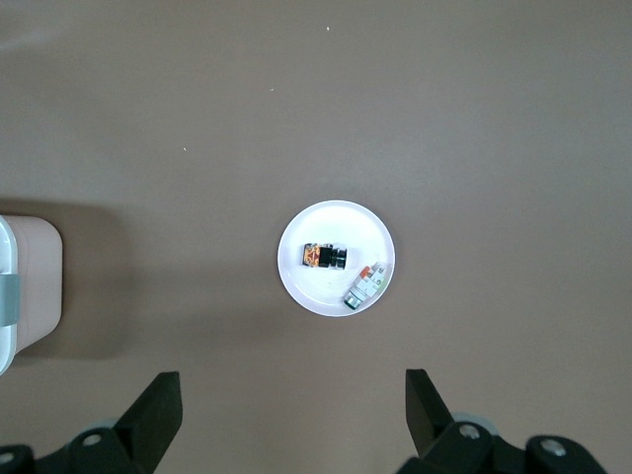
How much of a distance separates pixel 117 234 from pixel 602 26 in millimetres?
838

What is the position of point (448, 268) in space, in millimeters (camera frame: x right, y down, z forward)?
(213, 48, 621)

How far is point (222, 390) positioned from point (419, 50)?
25.04 inches

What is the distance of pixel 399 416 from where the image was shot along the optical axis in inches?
25.12

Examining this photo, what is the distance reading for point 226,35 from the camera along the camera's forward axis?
1.953 feet

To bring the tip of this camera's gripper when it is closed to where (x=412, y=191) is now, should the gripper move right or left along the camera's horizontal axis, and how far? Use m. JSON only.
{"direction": "right", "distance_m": 0.162}

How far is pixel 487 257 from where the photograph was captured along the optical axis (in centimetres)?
61.9

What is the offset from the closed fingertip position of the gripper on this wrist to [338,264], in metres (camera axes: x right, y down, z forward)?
(0.042, -0.020, 0.435)

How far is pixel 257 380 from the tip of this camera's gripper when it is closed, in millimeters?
511

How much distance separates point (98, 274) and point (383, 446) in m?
0.556

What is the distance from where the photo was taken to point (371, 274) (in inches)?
23.36

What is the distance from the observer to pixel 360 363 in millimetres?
632

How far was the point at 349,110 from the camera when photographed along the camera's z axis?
1.980 feet

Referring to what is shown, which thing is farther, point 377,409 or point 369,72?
point 377,409

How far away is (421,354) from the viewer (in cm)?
63.1

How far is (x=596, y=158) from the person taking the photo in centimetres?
60.7

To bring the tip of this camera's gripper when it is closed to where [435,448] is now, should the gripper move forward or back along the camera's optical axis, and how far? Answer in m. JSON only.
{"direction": "back", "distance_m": 0.065}

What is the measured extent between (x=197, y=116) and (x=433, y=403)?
590 millimetres

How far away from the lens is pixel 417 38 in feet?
1.952

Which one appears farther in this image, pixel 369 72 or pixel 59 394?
pixel 59 394

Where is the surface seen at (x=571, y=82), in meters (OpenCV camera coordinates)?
(0.400, -0.247, 0.599)

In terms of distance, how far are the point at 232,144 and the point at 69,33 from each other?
309 millimetres

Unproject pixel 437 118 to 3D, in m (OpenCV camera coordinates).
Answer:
(0.190, -0.191, 0.604)

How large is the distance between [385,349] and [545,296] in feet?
0.908
